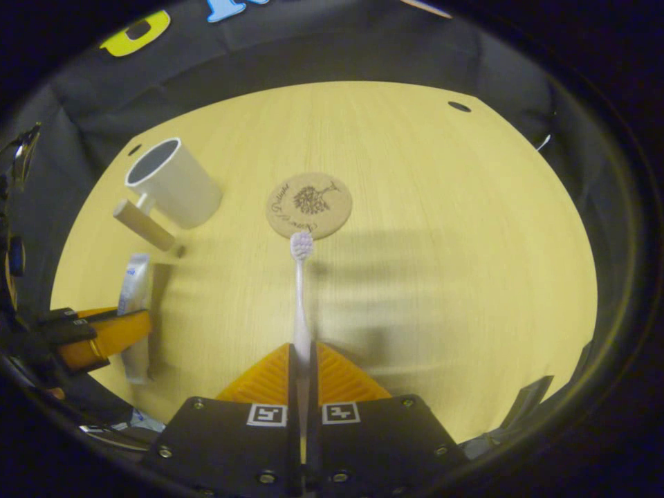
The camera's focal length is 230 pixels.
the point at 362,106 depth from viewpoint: 34.3 centimeters
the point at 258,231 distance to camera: 23.1 centimeters
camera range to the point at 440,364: 15.6 centimeters
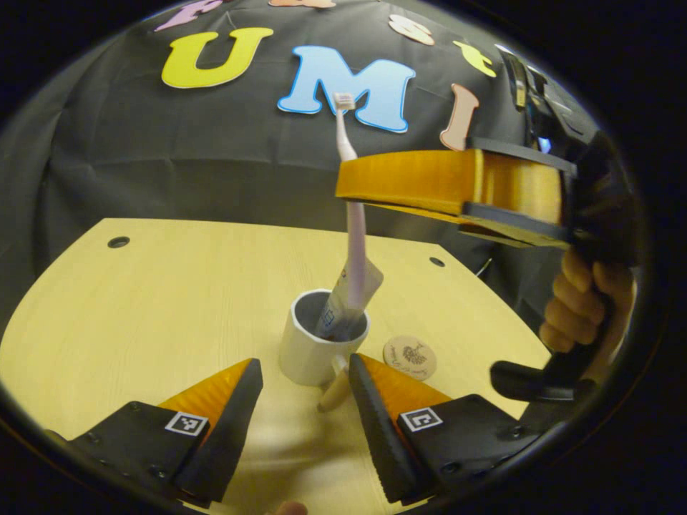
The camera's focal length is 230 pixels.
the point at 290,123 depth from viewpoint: 48.4 centimeters
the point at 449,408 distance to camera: 6.8 centimeters
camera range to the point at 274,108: 44.2 centimeters
